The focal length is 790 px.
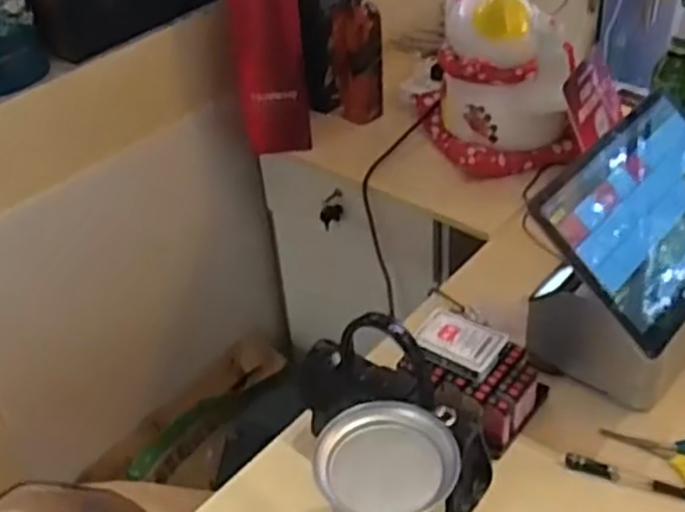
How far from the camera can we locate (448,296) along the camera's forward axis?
40.22 inches

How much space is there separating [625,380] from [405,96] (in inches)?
27.82

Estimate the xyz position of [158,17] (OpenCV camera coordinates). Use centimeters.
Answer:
(-28.1, -36.4, 118.4)

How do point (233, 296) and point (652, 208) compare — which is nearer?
point (652, 208)

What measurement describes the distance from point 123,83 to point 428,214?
506 mm

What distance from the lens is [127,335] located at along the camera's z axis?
130.9cm

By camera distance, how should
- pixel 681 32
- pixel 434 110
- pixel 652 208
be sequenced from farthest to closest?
pixel 434 110 > pixel 681 32 > pixel 652 208

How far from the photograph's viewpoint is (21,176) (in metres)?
1.101

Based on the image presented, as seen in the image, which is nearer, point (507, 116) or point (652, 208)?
point (652, 208)

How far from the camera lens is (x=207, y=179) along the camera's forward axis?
1.353 meters

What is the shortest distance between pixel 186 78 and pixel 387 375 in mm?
701

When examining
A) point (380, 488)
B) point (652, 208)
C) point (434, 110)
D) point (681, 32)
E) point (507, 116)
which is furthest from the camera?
point (434, 110)

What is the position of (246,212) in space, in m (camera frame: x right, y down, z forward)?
(-0.175, -0.079, 1.425)

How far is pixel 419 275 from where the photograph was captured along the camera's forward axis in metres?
1.243

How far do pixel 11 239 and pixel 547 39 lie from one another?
0.794 m

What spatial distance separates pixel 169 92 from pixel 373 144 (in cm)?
37.6

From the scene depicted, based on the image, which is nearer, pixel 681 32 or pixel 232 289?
pixel 681 32

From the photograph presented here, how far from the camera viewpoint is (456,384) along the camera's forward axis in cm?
82.2

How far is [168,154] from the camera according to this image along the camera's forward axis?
128.5cm

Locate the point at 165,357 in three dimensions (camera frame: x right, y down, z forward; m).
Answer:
(-0.308, 0.177, 1.371)

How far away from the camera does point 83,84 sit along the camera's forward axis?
113.5 cm

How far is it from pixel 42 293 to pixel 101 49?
0.371 meters

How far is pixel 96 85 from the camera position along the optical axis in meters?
1.153
